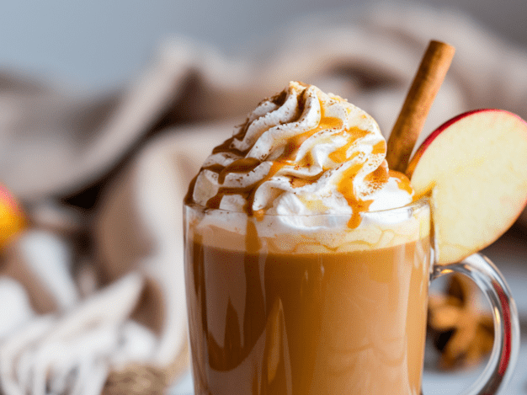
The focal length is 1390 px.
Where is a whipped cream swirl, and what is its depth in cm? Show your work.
Location: (303, 160)
Edge pixels: (204, 163), (406, 177)
Apparent size = sqrt((406 - 204)^2 + (177 - 163)^2) = 202 px
True size: about 6.7 cm
Distance from the camera = focal length * true size / apparent size = 1390 * 6.7 / 202 = 46.1 cm
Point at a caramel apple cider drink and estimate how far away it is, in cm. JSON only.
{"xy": [306, 312], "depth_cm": 46.0}
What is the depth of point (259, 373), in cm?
46.9
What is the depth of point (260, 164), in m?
0.458
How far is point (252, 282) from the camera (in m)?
0.459
